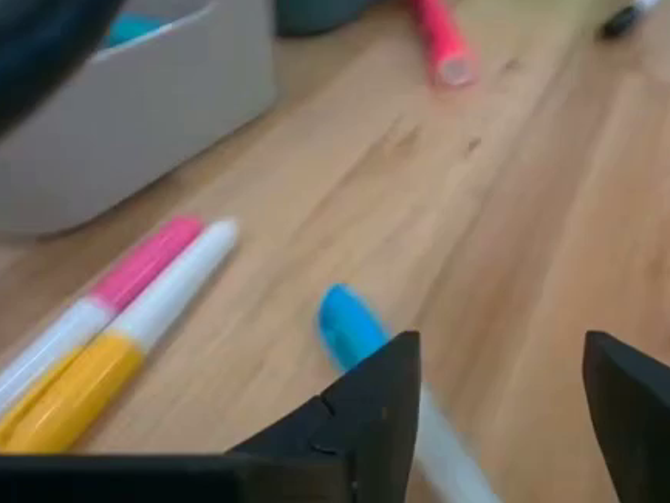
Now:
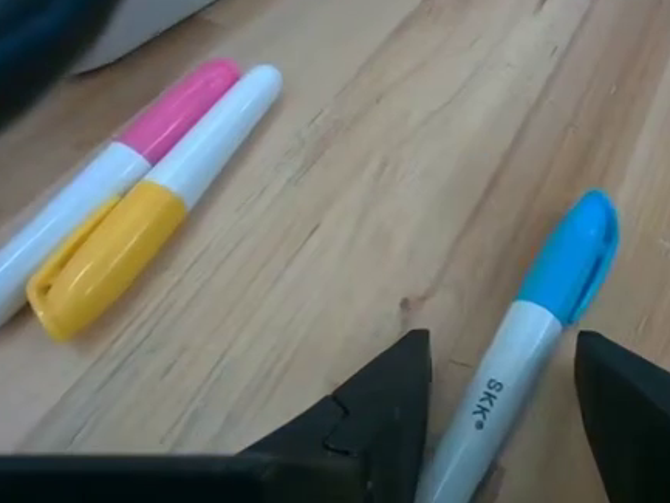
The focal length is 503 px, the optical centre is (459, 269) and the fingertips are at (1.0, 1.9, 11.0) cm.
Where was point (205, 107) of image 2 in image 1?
[167, 260]
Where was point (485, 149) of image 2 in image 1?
[418, 282]
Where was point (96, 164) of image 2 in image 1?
[64, 318]
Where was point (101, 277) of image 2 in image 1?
[57, 426]
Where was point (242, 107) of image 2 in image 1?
[200, 258]
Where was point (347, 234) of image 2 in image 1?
[291, 368]
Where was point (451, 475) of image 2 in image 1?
out of view
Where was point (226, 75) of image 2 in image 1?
[189, 230]
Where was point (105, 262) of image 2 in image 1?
[62, 411]
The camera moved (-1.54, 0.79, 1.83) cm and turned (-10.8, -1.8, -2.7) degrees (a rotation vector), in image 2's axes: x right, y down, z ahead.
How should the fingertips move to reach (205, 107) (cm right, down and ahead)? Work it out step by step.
Same point in image 1: (167, 260)
Lens distortion: small
Without the rotation = (167, 260) rotated by (10.8, 1.8, 2.7) degrees = (184, 151)
Shift in y = 151 - 107 = 44 px
Pixels from centre = 151 - 269 = -118 px
Depth = (focal length * move down - pixels from centre * move ahead) / shift = (503 * 0.79 - (-118) * 1.83) / 44 = (397.37 - (-215.94)) / 44 = 613.31 / 44 = 13.9 cm
Right of the camera = (x - centre x) * depth / focal length = (205 - 459) * 13.9 / 503 = -7.0 cm
Down from the camera = (y - centre y) * depth / focal length = (107 - 269) * 13.9 / 503 = -4.5 cm
Offset = (right, down, depth) - fingertips = (-7.0, -4.5, 13.9) - (1.0, 1.9, 11.0) = (-8.0, -6.4, 2.9) cm
Between the fingers? no
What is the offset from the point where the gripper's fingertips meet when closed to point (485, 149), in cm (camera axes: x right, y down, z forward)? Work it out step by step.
Same point in image 1: (418, 282)
Lens distortion: small
Without the rotation = (418, 282) rotated by (10.8, 1.8, 2.7) degrees = (435, 185)
Shift in x = 435 - 485 = -50 px
Pixels from centre = 435 - 459 = -24 px
Depth = (focal length * move right - pixels from centre * move ahead) / shift = (503 * (-1.54) - (-24) * 1.83) / (-50) = (-774.62 - (-43.92)) / (-50) = -730.7 / (-50) = 14.6 cm
Right of the camera = (x - centre x) * depth / focal length = (485 - 459) * 14.6 / 503 = 0.8 cm
Down from the camera = (y - centre y) * depth / focal length = (149 - 269) * 14.6 / 503 = -3.5 cm
Offset = (right, down, depth) - fingertips = (0.8, -3.5, 14.6) - (1.0, 1.9, 11.0) = (-0.2, -5.4, 3.6) cm
Between the fingers? no
